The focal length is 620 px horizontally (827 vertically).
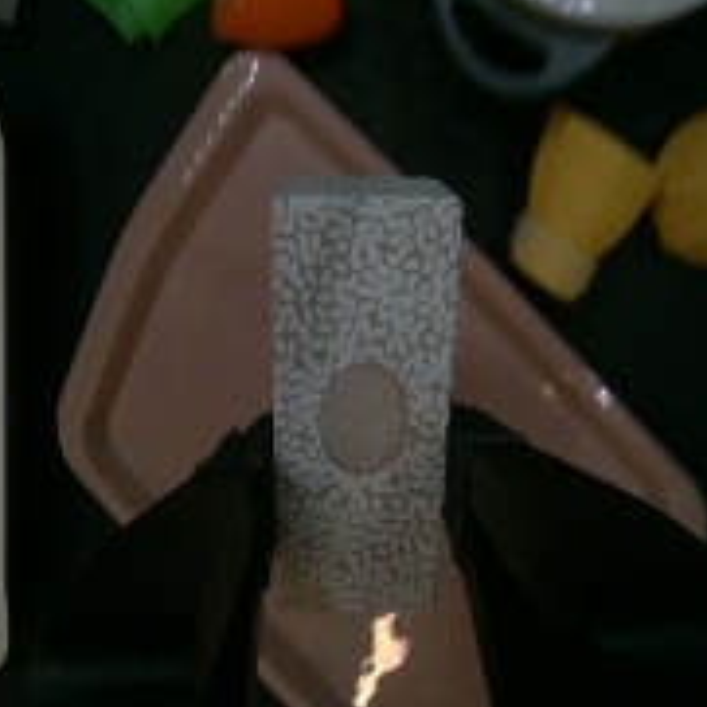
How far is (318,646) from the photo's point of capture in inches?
10.07

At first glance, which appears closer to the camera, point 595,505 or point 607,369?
point 595,505

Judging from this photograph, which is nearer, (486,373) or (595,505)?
(595,505)

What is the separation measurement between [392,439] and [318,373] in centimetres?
1.8

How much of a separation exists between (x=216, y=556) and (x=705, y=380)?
0.200 m

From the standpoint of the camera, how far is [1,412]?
9.01 inches

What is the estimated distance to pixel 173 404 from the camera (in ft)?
0.822

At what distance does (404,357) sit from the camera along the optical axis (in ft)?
0.400

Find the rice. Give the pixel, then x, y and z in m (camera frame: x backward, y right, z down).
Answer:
[353, 392], at (-0.123, 0.000, 0.006)

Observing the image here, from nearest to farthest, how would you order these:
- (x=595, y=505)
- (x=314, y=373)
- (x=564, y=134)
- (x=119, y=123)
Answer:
(x=595, y=505), (x=314, y=373), (x=564, y=134), (x=119, y=123)

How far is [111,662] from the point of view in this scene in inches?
2.72

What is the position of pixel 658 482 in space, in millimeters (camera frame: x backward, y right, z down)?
(-220, 107, 34)

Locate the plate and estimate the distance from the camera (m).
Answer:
(232, 314), 0.243 m

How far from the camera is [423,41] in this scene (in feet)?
0.746

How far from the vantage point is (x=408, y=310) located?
0.393 feet

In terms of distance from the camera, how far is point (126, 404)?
25.3 centimetres

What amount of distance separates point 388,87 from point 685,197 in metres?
0.105

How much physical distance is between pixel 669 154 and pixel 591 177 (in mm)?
31

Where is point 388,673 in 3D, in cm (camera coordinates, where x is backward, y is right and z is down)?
(-25.4, 1.4, 10.0)
